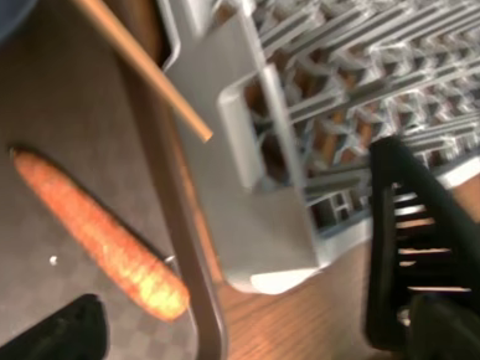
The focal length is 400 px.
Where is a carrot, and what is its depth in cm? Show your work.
Pixel: (129, 263)
Endpoints: (14, 160), (182, 312)
Span in pixels = √((182 − 14)² + (312 − 160)²) = 227 px
Physical span ≈ 12.7 cm
Depth = focal length × physical span ÷ span in pixels = 400 × 12.7 ÷ 227 = 22.4 cm
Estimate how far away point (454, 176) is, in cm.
39.7
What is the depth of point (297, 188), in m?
0.209
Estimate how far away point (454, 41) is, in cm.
46.5
